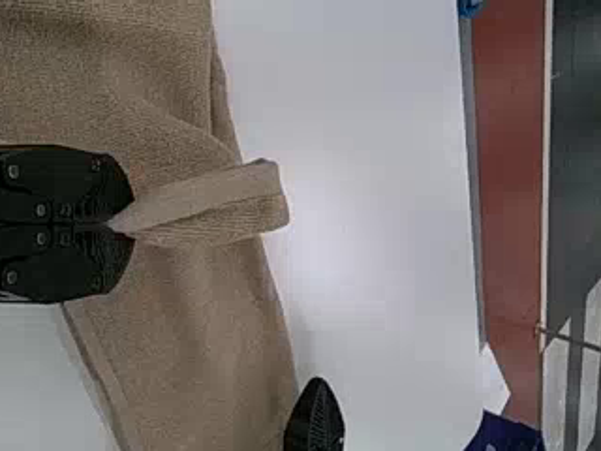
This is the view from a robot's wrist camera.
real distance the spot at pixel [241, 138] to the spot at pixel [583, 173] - 3850 millimetres.
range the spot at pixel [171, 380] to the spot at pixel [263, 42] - 277 millimetres.
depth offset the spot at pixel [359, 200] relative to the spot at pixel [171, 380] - 128 millimetres.
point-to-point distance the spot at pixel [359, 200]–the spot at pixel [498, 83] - 2424 millimetres.
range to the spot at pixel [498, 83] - 2443 millimetres.
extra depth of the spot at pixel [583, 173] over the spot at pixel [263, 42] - 3065 millimetres.
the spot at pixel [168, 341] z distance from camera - 298 millimetres.
